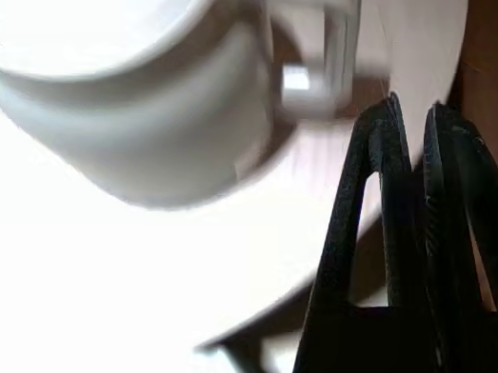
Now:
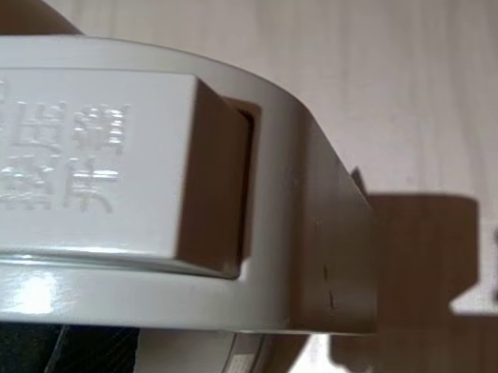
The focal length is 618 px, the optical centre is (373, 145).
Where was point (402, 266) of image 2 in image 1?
[340, 99]
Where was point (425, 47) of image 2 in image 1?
out of view
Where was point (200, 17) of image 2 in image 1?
out of view
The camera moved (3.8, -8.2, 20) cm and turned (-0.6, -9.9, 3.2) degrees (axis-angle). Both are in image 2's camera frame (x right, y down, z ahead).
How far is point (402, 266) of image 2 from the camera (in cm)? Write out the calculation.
Same point in image 1: (340, 99)
Lens distortion: small
With the camera's turn undone = (340, 99) rotated by (0.6, 9.9, -3.2) degrees = (444, 91)
Parallax in y = 91 − 266 = -175 px
Pixels from centre = 91 − 145 = -54 px
Depth = (focal length × move down − pixels from centre × move ahead) / parallax = (618 × (-8.2) − (-54) × 20) / (-175) = (-5067.6 − (-1080)) / (-175) = -3987.6 / (-175) = 22.8 cm
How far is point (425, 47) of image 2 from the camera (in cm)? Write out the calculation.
Same point in image 1: out of view, so can't triangulate
Depth by eye ≈ 25.4 cm
